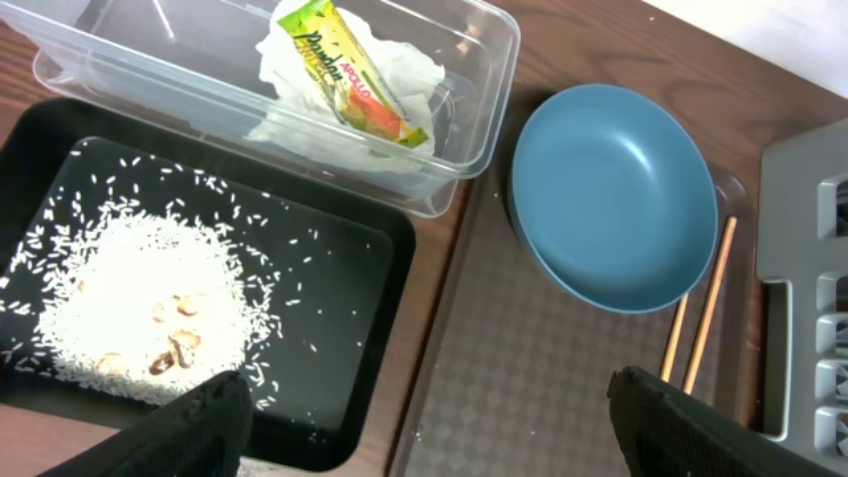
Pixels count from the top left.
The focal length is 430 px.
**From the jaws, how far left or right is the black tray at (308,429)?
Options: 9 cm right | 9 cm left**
9 cm left

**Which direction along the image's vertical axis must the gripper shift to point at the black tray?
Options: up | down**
down

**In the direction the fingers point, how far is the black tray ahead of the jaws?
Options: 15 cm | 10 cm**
15 cm

